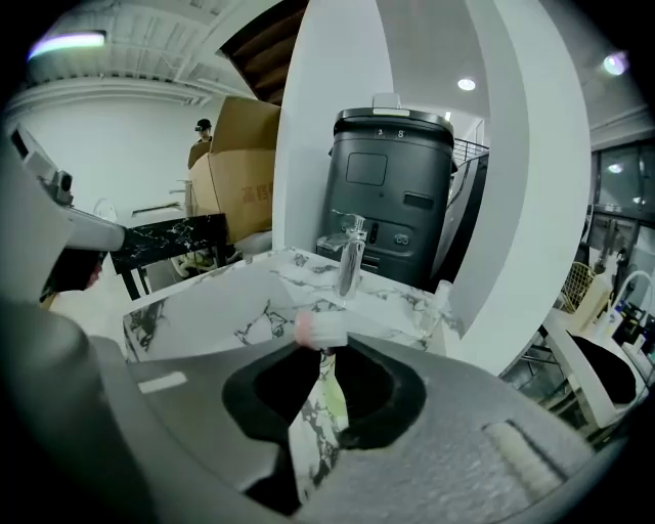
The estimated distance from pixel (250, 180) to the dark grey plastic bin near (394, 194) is 69 cm.
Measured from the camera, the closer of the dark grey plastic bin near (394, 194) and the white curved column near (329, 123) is the dark grey plastic bin.
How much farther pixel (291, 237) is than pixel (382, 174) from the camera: 29 cm.
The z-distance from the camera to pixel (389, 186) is 52 cm.
